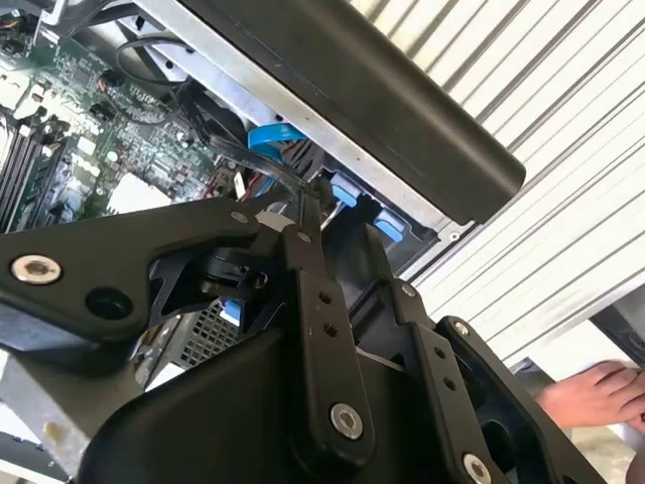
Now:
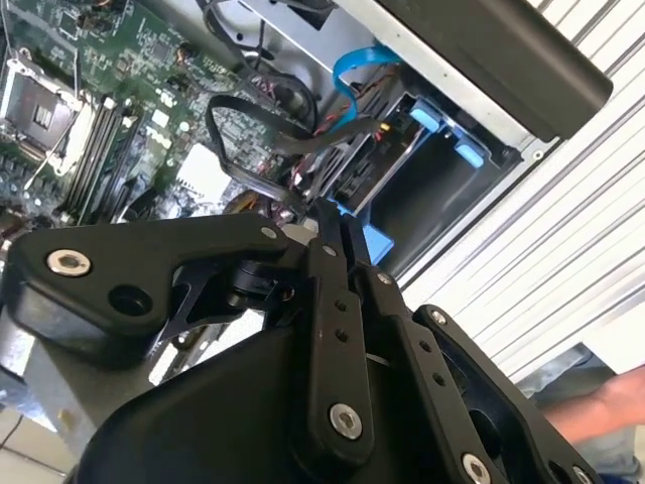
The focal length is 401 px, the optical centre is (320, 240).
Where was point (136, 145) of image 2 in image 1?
[61, 172]
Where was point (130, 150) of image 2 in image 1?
[55, 177]
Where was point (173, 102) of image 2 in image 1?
[99, 130]
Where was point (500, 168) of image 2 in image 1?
[421, 240]
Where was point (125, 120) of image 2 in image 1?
[45, 149]
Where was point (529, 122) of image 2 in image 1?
[444, 206]
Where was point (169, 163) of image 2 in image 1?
[99, 192]
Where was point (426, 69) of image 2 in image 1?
[338, 152]
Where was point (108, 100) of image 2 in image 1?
[24, 127]
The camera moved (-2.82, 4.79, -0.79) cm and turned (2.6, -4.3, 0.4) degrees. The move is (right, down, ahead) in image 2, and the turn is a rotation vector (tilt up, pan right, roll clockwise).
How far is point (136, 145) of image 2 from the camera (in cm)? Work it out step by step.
Same point in image 1: (61, 172)
Lens distortion: small
With the camera's turn undone = (61, 172) rotated by (-2.6, 4.3, -0.4) degrees = (103, 195)
Shift in y = 195 - 145 = 50 px
Pixels from centre = 195 - 240 = -45 px
Depth = (focal length * move down - pixels from centre * move ahead) / shift = (401 * 4.79 - (-45) * (-0.79)) / 50 = (1920.79 - 35.55) / 50 = 1885.24 / 50 = 37.7 cm
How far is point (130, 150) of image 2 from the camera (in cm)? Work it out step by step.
Same point in image 1: (55, 177)
Lens distortion: small
With the camera's turn undone = (55, 177) rotated by (-2.6, 4.3, -0.4) degrees = (97, 200)
Shift in y = 200 - 150 = 50 px
Pixels from centre = 200 - 240 = -40 px
Depth = (focal length * move down - pixels from centre * move ahead) / shift = (401 * 4.79 - (-40) * (-0.79)) / 50 = (1920.79 - 31.6) / 50 = 1889.19 / 50 = 37.8 cm
